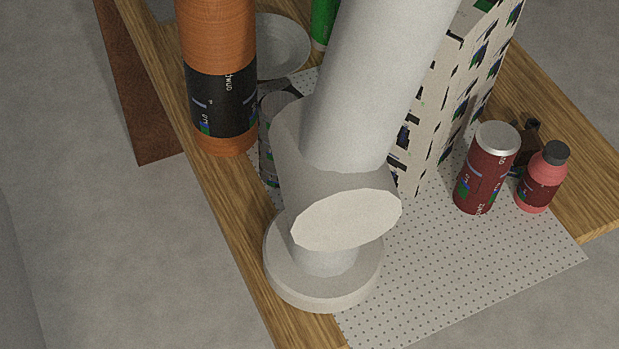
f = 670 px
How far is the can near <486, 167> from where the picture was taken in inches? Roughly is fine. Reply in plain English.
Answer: I'd say 31 in.
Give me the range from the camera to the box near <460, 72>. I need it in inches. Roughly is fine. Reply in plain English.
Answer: Somewhere near 28 in.
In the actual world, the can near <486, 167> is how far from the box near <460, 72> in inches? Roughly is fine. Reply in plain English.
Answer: The distance is about 5 in.
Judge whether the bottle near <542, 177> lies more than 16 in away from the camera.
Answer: yes
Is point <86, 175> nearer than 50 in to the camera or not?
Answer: no
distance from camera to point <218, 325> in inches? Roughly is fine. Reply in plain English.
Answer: It's about 61 in away.
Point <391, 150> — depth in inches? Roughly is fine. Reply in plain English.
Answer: Roughly 33 in.
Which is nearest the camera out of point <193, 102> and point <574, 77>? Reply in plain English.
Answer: Point <193, 102> sits closer.
